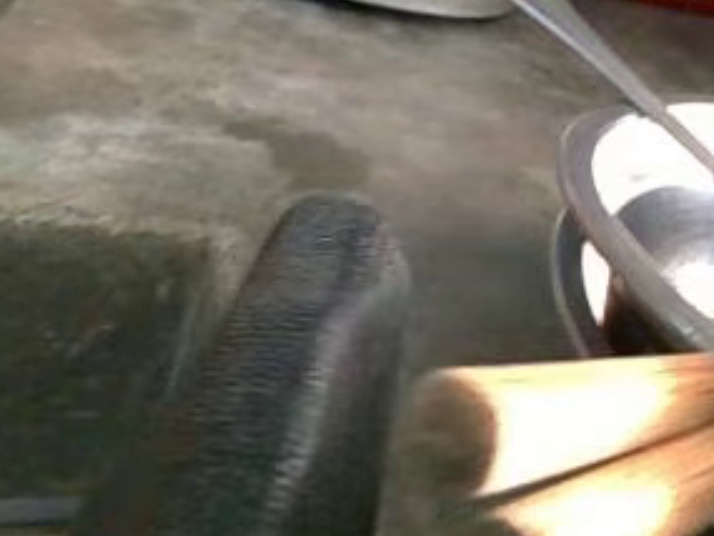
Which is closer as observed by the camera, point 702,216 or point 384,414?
point 384,414

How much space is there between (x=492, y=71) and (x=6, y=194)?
212 mm

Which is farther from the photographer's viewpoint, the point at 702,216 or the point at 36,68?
the point at 36,68

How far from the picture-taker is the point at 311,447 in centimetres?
6.7

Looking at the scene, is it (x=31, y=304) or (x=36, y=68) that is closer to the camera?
(x=31, y=304)

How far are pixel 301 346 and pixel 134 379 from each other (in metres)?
0.18

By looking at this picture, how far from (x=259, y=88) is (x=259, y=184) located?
0.07 metres

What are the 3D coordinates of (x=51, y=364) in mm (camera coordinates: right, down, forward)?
(-65, 20, 237)

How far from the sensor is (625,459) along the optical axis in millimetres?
91

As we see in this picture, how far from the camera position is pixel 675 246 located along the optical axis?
0.689 ft

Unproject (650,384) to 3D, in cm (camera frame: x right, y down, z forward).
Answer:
(2.8, 1.1, 9.5)

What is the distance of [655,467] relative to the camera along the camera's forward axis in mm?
90

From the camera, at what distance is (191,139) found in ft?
0.88

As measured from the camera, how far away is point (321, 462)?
6.8 cm

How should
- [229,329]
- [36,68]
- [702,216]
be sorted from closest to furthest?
[229,329], [702,216], [36,68]

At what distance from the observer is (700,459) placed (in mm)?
95

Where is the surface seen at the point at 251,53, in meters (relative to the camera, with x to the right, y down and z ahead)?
(-0.034, -0.071, 0.339)

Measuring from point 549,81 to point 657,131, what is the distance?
18.8cm

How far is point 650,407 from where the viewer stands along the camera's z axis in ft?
0.31

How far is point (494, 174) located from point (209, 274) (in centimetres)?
10.5

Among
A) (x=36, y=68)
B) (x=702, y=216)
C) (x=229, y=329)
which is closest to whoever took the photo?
(x=229, y=329)

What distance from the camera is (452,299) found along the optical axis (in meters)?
0.23

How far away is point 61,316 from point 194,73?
0.345 ft
